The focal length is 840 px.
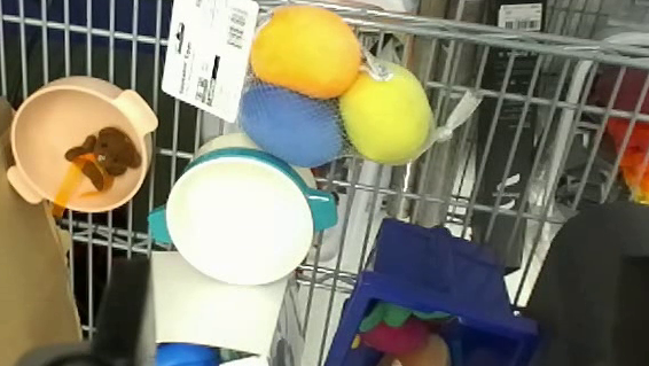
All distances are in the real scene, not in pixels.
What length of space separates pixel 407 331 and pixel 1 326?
1.189ft

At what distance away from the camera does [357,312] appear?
635 mm

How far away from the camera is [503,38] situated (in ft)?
2.170

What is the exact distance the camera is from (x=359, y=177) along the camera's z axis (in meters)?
0.723

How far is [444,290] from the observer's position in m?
0.639

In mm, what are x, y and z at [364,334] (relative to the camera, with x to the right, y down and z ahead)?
(30, 120, 671)

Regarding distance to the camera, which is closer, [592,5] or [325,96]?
[325,96]

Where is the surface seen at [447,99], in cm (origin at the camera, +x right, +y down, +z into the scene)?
(9.6, -6.6, 68.1)

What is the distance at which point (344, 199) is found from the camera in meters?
0.754

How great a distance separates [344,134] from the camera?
64.8 centimetres

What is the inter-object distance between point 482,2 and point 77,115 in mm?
646

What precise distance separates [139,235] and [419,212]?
10.69 inches

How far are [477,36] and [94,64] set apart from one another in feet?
1.237

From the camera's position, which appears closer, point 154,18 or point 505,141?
point 154,18

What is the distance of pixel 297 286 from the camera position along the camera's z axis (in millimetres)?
784

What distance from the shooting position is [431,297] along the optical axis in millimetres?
623

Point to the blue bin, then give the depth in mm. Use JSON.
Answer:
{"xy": [448, 300], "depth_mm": 628}

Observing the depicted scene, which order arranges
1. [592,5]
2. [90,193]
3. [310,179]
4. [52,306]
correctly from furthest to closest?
1. [592,5]
2. [52,306]
3. [90,193]
4. [310,179]
